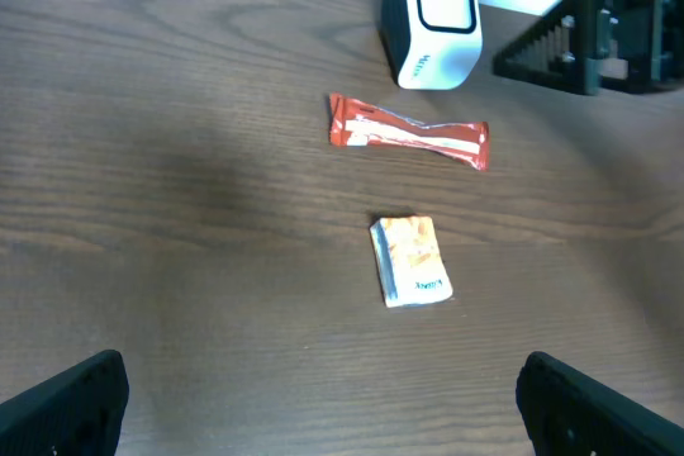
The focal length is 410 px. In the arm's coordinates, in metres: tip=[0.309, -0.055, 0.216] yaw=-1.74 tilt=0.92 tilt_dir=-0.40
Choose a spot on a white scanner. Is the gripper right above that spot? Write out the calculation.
White scanner: pixel (430, 27)
Going straight down, the gripper lands at: (227, 402)
Gap right in the image ≈ 0.152 m
Gap up in the image ≈ 0.341 m
Image right, in the arm's axes = (cos(yaw), sin(yaw)) = (cos(-1.74), sin(-1.74)) = (-0.168, -0.986)
Image up, in the arm's axes = (-sin(yaw), cos(yaw)) = (0.986, -0.168)
Move = gap right · image right + gap up · image up = 0.152 · (-0.168, -0.986) + 0.341 · (0.986, -0.168) = (0.311, -0.207) m
Goal = tip + move = (0.309, -0.055) + (0.311, -0.207) = (0.620, -0.262) m
Distance to move = √(0.311² + (-0.207)²) = 0.374 m
Lined up (within 0.02 m)? 0.374 ≥ 0.02, so no
